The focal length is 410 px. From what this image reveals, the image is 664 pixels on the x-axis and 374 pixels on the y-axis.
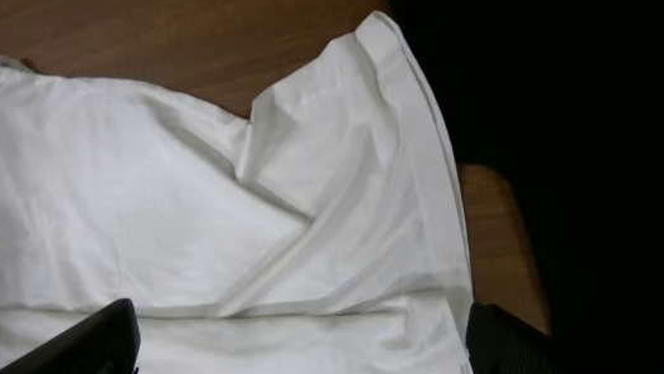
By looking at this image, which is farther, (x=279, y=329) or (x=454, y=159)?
(x=279, y=329)

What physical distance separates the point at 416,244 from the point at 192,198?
192mm

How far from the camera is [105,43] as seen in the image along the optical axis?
1.240ft

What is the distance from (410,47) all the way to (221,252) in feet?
0.740

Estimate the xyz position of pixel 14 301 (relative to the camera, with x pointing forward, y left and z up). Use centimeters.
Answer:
(38.6, 31.2, -11.3)

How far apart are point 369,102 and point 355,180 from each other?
6.2 cm

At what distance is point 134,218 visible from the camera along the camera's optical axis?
362 millimetres

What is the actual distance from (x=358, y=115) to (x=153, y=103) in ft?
0.625

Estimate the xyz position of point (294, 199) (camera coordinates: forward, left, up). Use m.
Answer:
(0.331, 0.031, -0.010)

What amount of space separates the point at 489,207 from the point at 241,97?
0.217 meters

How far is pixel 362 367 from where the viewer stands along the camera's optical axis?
314 mm

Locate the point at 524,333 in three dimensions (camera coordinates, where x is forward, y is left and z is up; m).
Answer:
(0.078, -0.035, -0.027)

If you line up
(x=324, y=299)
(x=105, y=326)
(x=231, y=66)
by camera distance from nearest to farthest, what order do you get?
(x=105, y=326) → (x=324, y=299) → (x=231, y=66)

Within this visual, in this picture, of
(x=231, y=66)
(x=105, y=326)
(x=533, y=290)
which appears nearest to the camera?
(x=105, y=326)

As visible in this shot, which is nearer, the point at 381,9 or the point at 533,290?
the point at 533,290

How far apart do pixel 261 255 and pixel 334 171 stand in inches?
3.58

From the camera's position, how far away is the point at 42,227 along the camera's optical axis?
383 mm

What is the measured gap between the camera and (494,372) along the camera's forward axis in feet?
0.284

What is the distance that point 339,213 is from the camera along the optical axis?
0.323 meters

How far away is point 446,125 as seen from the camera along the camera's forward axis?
305mm

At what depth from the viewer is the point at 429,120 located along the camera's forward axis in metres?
0.305

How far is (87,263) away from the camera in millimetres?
370
